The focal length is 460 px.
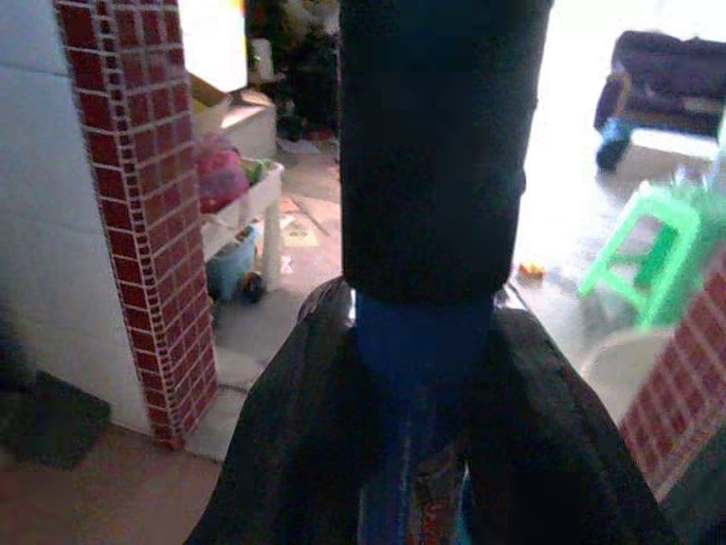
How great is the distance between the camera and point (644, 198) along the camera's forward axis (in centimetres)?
135.4

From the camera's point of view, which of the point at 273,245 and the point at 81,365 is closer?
the point at 81,365

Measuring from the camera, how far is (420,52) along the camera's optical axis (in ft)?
0.23

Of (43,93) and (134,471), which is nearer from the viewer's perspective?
(43,93)

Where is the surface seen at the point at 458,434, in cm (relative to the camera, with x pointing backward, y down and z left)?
(-7.6, 2.7, -1.6)

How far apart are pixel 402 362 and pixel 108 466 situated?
40.91 inches

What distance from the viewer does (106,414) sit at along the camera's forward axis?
3.096 ft

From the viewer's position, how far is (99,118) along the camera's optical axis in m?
0.58

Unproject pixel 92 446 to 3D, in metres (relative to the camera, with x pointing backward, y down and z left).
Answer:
(-0.925, 0.358, 0.543)

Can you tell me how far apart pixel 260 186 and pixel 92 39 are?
0.63 metres

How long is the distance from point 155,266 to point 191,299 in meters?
0.15

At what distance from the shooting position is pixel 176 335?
82.7 cm

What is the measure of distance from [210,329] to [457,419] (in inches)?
37.68

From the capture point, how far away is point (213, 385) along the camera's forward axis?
1.03 metres

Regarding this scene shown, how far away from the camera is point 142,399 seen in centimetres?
88.7

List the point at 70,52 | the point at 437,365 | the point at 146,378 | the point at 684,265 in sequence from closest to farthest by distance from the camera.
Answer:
1. the point at 437,365
2. the point at 70,52
3. the point at 146,378
4. the point at 684,265

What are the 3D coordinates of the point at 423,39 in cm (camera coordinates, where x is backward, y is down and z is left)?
(-7.0, -3.5, -0.9)

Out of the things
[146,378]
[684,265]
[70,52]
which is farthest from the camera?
[684,265]

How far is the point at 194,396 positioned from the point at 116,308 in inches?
10.64

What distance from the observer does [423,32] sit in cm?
7.0

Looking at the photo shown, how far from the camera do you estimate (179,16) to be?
663mm

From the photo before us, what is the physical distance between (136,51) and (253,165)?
65.3 centimetres

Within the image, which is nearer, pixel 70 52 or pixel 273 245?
pixel 70 52
